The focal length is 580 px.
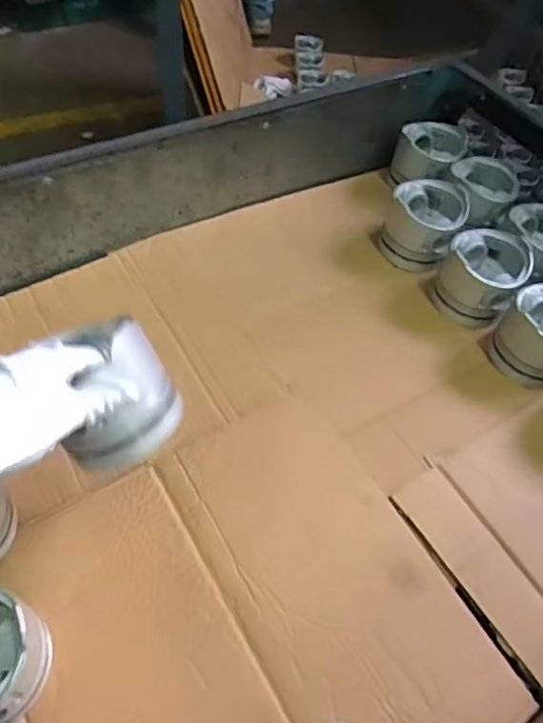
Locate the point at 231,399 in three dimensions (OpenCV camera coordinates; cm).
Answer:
(-4.5, 4.3, 66.2)

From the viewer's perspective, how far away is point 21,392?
0.37 m

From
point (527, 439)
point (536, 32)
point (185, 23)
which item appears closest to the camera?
point (527, 439)

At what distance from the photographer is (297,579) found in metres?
0.56

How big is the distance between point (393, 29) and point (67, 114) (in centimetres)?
106.5

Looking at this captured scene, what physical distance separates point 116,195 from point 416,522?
0.53m

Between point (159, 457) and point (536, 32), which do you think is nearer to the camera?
point (159, 457)

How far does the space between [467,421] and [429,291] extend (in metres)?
0.22

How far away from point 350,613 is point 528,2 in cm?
92.5

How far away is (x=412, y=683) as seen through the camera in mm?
509

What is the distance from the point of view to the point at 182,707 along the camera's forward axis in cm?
49.8

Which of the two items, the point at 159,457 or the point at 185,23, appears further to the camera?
the point at 185,23

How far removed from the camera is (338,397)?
686 mm

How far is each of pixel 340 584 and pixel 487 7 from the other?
2.949ft

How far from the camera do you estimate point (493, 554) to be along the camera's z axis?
23.37 inches

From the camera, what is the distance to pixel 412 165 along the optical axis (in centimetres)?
89.3

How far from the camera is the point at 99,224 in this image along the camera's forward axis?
756mm

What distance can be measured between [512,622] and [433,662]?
9.8cm

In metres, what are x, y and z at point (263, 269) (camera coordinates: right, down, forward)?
(-0.011, -0.126, 0.792)

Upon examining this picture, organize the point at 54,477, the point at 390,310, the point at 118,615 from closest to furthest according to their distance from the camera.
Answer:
the point at 118,615, the point at 54,477, the point at 390,310

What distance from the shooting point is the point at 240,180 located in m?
0.83

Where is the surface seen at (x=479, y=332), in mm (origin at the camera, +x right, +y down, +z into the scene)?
(279, -39, 774)

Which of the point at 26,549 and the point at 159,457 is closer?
the point at 26,549
